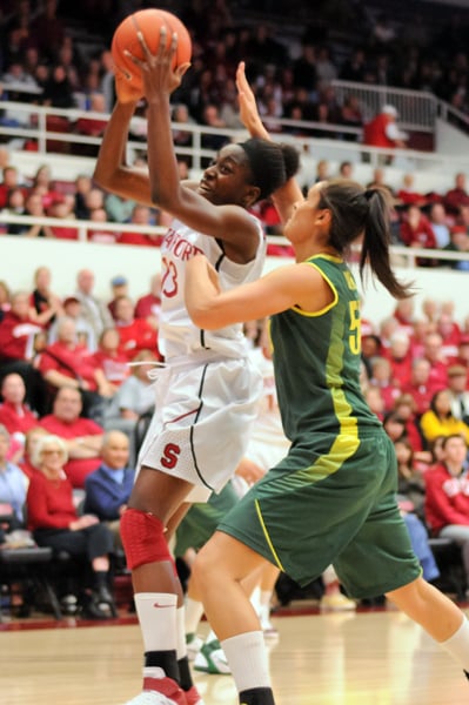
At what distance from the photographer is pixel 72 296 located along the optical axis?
1132 cm

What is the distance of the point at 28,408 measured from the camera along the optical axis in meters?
9.87

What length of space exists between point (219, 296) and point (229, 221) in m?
0.44

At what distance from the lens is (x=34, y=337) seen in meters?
10.4

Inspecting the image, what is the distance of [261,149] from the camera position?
439 centimetres

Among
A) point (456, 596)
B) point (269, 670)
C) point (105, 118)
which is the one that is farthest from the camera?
point (105, 118)

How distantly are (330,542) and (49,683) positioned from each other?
6.73 feet

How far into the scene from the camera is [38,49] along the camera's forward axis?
16891 mm

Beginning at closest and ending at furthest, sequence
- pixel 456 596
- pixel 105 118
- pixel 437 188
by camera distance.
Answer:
1. pixel 456 596
2. pixel 105 118
3. pixel 437 188

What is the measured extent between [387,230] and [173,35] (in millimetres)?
939

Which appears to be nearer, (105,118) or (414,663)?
(414,663)

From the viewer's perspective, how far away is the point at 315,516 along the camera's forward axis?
3.76m

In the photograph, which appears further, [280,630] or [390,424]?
[390,424]

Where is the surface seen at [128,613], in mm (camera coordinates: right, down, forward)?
(-724, 1790, 8492)

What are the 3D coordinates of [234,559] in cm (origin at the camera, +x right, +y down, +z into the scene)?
(0, 62, 371)

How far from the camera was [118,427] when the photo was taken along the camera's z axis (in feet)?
31.1

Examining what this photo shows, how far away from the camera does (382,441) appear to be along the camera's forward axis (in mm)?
3969

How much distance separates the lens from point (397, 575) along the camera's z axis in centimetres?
402

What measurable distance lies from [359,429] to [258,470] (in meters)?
2.67

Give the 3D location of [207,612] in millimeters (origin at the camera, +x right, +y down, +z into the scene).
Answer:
(-82, 789, 3762)

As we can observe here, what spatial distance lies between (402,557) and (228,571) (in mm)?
662

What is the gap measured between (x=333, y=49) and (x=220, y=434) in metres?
18.0

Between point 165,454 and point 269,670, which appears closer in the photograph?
point 165,454
